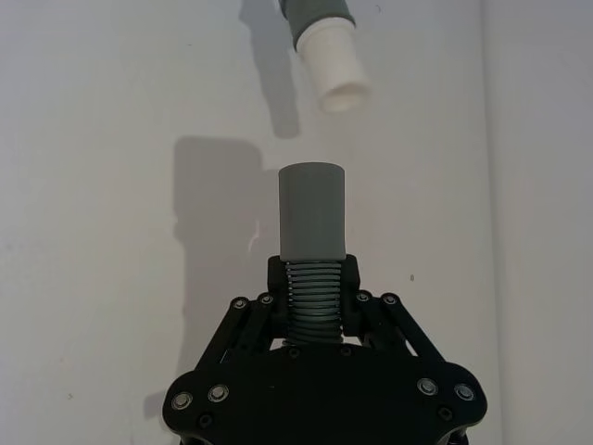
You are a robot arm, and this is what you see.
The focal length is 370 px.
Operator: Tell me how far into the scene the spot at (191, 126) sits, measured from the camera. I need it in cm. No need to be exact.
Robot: approx. 23 cm
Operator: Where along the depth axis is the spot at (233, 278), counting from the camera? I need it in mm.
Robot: approx. 230 mm
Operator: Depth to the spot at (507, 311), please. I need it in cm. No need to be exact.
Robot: approx. 36 cm
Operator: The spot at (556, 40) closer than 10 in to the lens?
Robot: no
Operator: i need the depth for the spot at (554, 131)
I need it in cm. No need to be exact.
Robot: approx. 44 cm
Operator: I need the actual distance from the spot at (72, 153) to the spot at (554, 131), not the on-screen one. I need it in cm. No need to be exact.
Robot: approx. 51 cm
